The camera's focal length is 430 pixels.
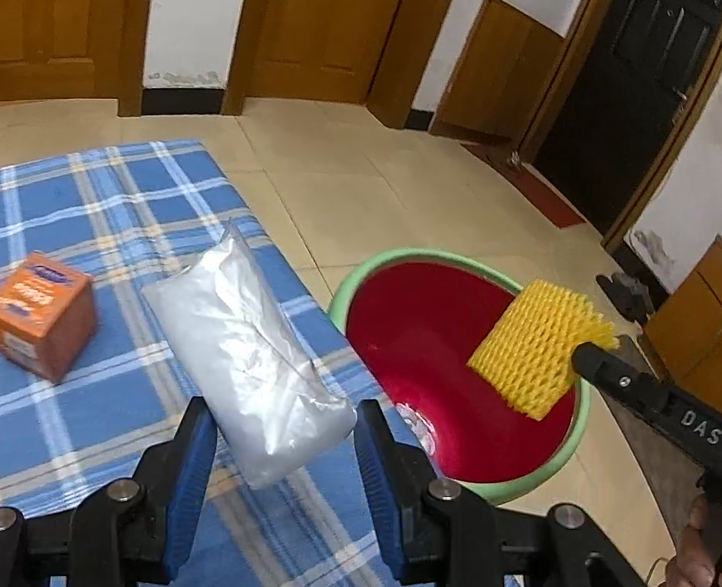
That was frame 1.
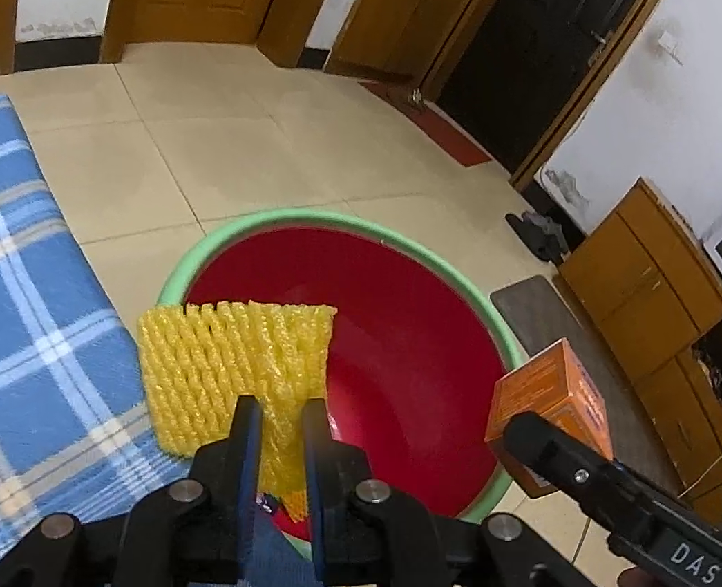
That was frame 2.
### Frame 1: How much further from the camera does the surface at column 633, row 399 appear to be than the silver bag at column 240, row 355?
5.7 cm

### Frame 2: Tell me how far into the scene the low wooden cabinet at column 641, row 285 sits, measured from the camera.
137.8 cm

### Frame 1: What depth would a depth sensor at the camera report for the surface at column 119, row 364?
20.6 cm

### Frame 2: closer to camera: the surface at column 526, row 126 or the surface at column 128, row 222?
the surface at column 128, row 222

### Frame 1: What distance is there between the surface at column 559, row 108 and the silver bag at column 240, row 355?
289.6 cm

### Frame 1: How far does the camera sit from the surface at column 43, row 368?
17.0 cm

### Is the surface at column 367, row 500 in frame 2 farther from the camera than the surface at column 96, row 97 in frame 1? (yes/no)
no

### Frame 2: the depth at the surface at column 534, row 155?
209.5 cm

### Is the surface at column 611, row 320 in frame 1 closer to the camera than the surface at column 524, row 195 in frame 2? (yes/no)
yes

